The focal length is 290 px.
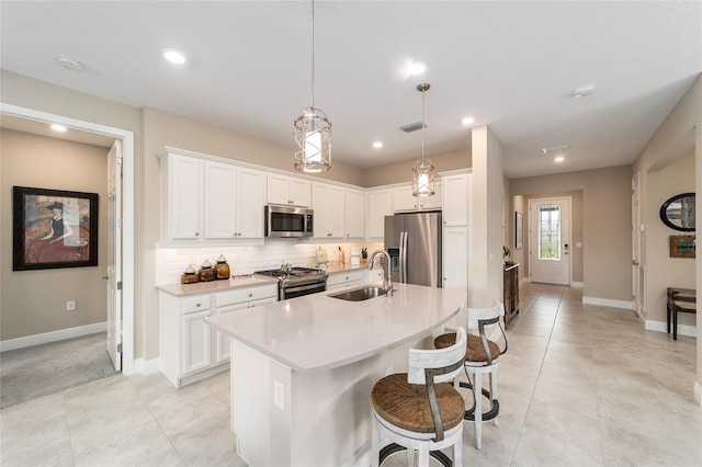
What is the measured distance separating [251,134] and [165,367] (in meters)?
3.04

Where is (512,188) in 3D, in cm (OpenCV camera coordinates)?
(403, -113, 731)

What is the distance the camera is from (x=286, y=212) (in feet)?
13.5

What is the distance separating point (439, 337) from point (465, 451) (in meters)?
0.76

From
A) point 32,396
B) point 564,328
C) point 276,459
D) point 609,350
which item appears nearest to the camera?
point 276,459

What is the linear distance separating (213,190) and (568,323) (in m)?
5.75

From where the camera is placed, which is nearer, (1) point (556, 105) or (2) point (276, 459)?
(2) point (276, 459)

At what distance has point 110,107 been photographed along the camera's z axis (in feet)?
9.98

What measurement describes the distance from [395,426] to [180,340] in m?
2.28

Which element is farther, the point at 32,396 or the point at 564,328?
the point at 564,328

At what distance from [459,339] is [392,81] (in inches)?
88.5

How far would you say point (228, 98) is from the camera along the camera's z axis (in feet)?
9.91

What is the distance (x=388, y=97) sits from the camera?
9.78ft

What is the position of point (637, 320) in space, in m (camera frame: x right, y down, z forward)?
(4.88, 1.48, 5.00)

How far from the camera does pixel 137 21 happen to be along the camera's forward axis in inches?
76.2

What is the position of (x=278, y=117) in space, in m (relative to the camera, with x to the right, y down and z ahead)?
(-0.87, -1.38, 3.51)

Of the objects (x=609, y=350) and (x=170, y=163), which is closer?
(x=170, y=163)

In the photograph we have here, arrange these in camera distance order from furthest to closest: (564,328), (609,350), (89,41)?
(564,328) > (609,350) > (89,41)

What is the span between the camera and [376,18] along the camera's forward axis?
1.91 m

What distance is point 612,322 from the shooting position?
16.1 ft

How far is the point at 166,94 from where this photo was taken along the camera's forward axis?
2930mm

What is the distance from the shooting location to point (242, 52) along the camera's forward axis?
2.27 meters

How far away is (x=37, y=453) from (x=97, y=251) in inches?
122
